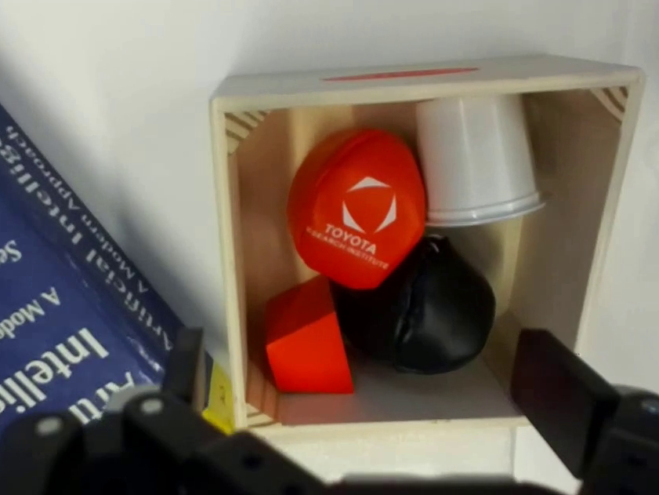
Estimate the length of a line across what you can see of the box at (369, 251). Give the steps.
True size ≈ 13.4 cm
Opposite edges: (223, 262), (609, 235)
Size in pixels = √((609 - 223)² + (262 - 235)²) = 387 px
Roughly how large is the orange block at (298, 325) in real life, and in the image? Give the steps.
True size ≈ 4.8 cm
Opposite edges: (290, 289), (315, 392)
Size in pixels = √((315 - 290)² + (392 - 289)²) = 106 px
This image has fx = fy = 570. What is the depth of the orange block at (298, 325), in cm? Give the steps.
Distance = focal length × true size / size in pixels = 570 × 4.8 / 106 = 25.8 cm
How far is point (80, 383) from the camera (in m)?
0.24
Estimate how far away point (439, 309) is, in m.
0.22
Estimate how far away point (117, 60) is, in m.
0.23
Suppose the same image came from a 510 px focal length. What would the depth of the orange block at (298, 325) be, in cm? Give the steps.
Distance = focal length × true size / size in pixels = 510 × 4.8 / 106 = 23.1 cm
